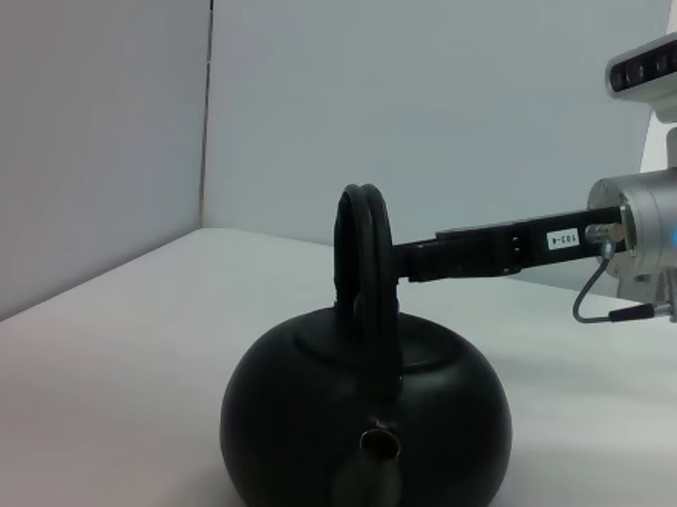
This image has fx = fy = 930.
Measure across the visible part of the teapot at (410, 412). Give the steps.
True span ≈ 11.8 cm
Endpoints: (273, 328), (505, 471)
Span in pixels = √((505 - 273)² + (471 - 328)²) = 273 px
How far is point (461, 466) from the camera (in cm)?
37.0
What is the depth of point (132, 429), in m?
0.497
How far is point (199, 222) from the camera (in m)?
0.886
